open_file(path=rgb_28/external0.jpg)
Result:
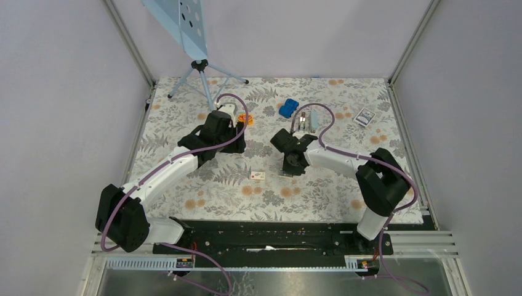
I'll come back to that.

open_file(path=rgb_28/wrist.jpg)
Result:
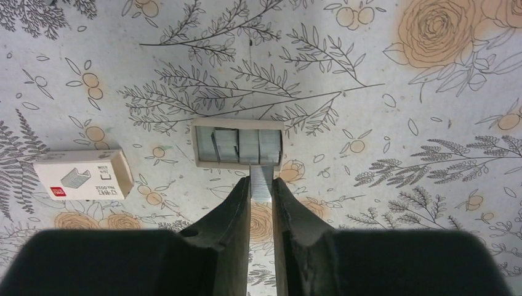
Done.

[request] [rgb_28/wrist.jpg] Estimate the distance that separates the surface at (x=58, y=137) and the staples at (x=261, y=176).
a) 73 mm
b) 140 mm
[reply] b
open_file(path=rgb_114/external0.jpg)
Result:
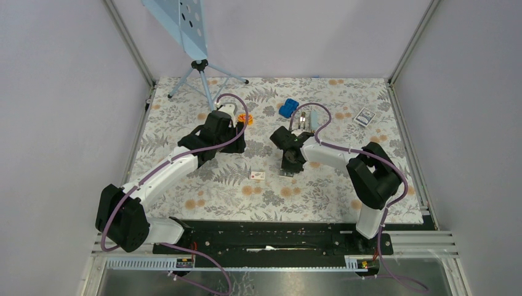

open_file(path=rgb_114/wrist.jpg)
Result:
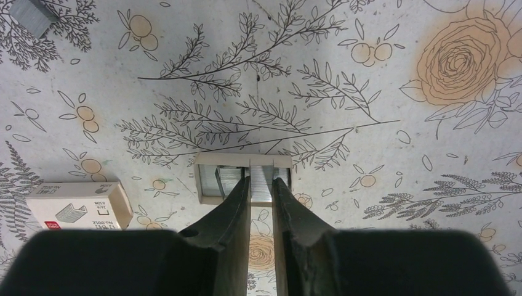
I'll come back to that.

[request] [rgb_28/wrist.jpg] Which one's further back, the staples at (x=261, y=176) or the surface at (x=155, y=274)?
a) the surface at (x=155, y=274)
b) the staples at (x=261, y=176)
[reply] b
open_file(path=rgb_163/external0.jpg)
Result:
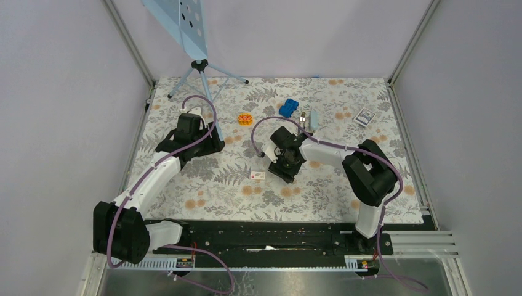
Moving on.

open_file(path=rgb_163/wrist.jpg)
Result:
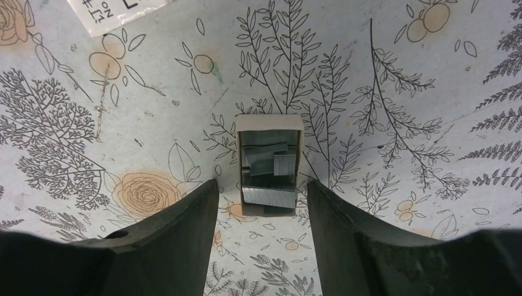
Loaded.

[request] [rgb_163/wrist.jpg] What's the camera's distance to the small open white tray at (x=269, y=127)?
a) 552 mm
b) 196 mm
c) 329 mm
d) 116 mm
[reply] d
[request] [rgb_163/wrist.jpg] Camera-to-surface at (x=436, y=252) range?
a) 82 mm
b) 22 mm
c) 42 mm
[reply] c
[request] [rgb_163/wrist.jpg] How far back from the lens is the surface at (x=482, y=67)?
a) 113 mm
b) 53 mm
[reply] a
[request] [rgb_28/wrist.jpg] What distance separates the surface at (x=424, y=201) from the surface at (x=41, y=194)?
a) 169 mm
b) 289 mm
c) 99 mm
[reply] b
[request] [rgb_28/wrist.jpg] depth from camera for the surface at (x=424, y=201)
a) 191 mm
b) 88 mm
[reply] a
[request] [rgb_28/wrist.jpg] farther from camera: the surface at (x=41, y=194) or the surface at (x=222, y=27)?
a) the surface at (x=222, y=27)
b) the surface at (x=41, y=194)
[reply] b
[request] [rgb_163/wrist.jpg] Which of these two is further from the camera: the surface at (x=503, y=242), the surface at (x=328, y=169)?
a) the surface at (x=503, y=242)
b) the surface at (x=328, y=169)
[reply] b
